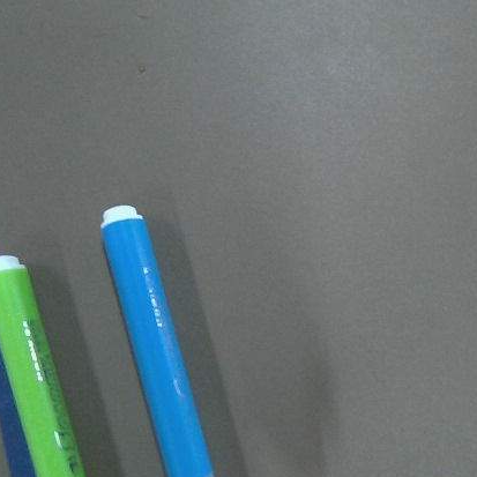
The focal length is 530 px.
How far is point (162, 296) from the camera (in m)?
0.177
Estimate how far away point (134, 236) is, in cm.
17.5
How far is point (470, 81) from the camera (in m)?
0.193
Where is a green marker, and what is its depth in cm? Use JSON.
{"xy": [6, 280], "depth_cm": 17.5}
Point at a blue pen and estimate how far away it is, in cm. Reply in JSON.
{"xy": [128, 247], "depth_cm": 17.4}
